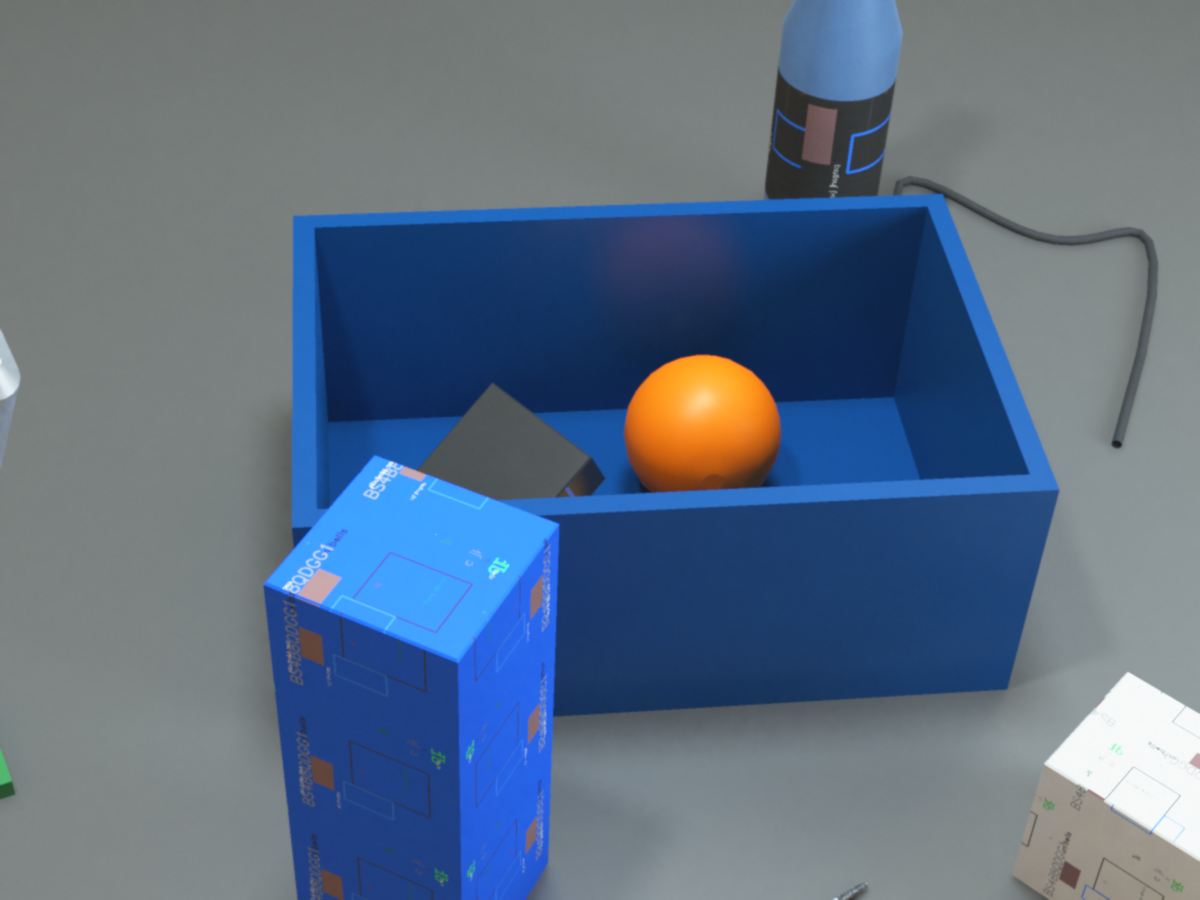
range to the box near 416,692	25.7 in.
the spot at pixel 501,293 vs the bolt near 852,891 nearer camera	The bolt near 852,891.
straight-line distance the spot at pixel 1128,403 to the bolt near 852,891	13.4 in.
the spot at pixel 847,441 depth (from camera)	39.1 in.
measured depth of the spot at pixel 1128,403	40.1 in.
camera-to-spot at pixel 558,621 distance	32.4 in.
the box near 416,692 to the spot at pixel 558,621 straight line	6.9 in.
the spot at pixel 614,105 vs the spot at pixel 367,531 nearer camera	The spot at pixel 367,531.
